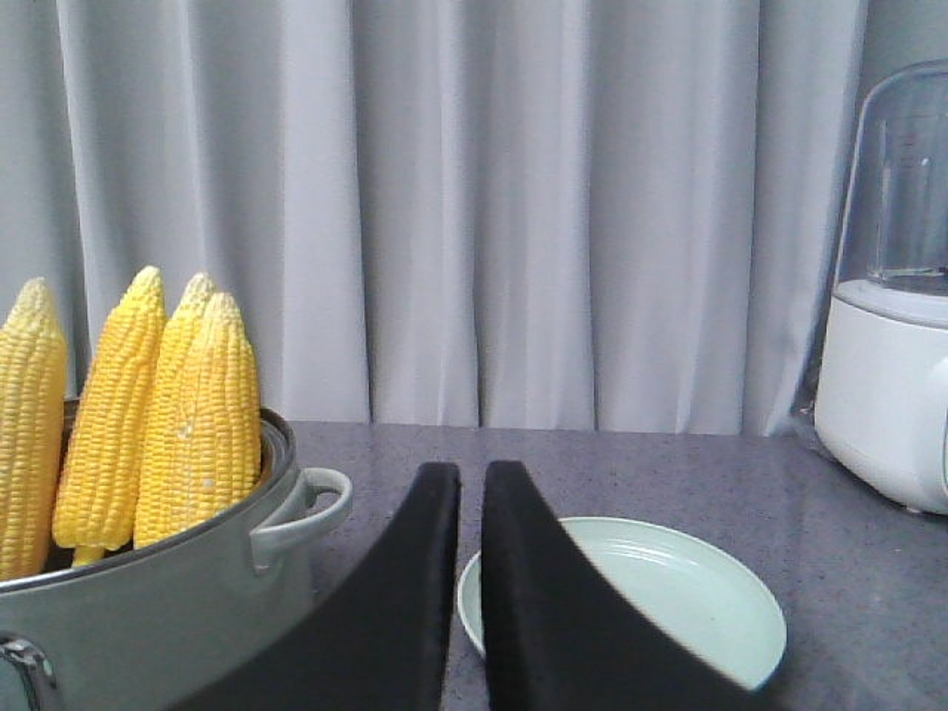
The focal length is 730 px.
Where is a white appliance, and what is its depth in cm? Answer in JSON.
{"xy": [883, 371], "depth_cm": 61.3}
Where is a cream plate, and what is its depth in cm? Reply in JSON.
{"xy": [683, 581], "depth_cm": 50.4}
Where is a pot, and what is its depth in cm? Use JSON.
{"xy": [129, 630], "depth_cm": 31.5}
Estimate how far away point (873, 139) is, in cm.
70.0
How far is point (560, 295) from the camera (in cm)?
77.3
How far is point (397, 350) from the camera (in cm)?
82.2
